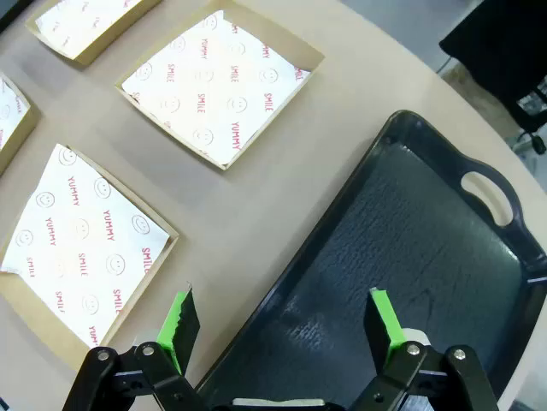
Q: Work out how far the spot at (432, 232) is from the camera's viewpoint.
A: From the viewpoint of this photo, the spot at (432, 232) is 27.1 cm away.
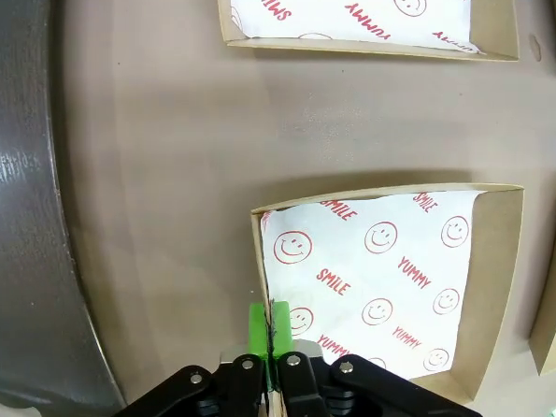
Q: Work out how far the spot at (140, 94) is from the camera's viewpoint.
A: From the viewpoint of this photo, the spot at (140, 94) is 14.1 cm away.
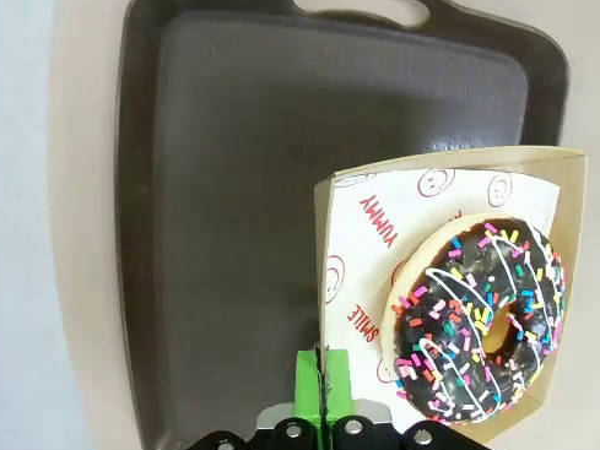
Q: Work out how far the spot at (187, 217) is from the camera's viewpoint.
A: From the viewpoint of this photo, the spot at (187, 217) is 30.2 cm away.
